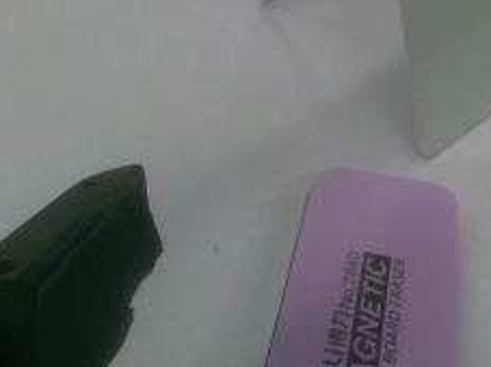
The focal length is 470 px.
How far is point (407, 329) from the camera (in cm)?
13.3
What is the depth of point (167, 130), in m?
0.215
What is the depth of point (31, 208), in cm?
18.9
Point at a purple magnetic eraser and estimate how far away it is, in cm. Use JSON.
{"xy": [362, 355], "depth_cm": 12.8}
